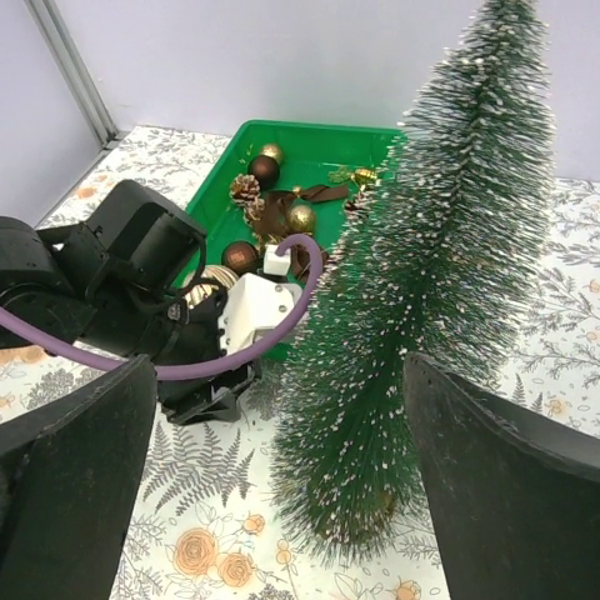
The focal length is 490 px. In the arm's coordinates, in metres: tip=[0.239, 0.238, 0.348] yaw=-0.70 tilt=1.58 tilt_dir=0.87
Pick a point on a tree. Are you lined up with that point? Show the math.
Tree: at (431, 274)
Where the gripper would land if lowered straight down: (359, 589)
Offset right in the image ≈ 0.060 m
Offset up in the image ≈ 0.066 m
Image right, in the arm's axes = (cos(yaw), sin(yaw)) = (cos(-0.70), sin(-0.70)) = (0.765, -0.644)
Image up, in the arm's axes = (-sin(yaw), cos(yaw)) = (0.644, 0.765)
Move = offset right × image right + offset up × image up = 0.060 × (0.765, -0.644) + 0.066 × (0.644, 0.765) = (0.088, 0.012) m
New position = tip + move = (0.239, 0.238) + (0.088, 0.012) = (0.327, 0.250) m
Length of the move = √(0.088² + 0.012²) = 0.089 m
Lined up (within 0.02 m)? 0.089 ≥ 0.02, so no
